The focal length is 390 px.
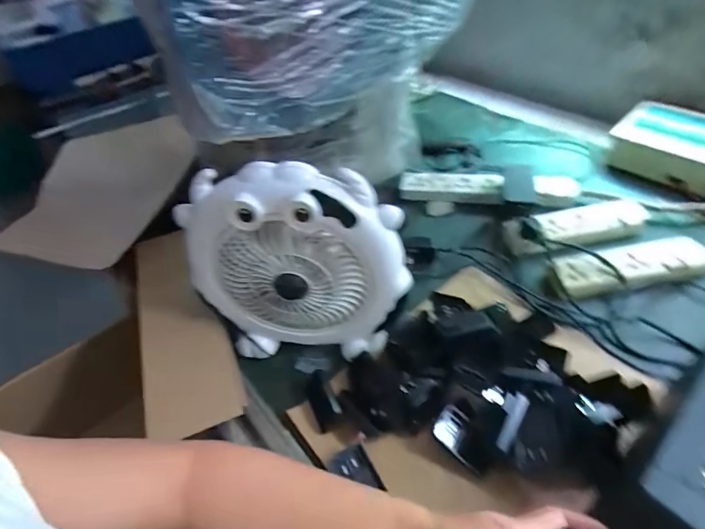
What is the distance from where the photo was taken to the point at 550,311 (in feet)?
1.804

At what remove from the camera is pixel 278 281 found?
1.488 ft

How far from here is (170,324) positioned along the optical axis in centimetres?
54.9

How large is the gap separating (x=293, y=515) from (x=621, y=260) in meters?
0.554

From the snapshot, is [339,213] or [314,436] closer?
[339,213]

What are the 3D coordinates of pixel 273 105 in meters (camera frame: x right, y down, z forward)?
(-0.089, -0.178, 0.442)

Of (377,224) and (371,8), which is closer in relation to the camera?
(377,224)

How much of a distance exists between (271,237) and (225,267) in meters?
0.082

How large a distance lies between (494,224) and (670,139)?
0.344m

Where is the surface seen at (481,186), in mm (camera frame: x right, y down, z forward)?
(240, -145, 730)

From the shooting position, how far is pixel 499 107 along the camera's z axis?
3.272ft

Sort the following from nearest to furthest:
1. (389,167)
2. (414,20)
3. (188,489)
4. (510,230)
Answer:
(188,489), (414,20), (510,230), (389,167)

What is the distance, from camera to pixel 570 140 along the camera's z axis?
0.810 meters

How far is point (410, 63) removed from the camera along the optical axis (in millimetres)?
537

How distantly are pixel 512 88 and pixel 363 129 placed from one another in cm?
57.5

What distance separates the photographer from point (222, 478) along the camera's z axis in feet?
1.126

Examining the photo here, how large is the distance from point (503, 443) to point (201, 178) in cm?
40.7

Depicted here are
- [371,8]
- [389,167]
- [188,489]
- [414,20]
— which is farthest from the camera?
[389,167]

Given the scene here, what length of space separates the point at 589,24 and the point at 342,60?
0.613m

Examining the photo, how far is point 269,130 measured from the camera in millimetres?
455

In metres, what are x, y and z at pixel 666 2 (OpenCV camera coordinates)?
(0.567, -0.473, 0.703)

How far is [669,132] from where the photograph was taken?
2.255 ft

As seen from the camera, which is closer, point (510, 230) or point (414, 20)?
point (414, 20)
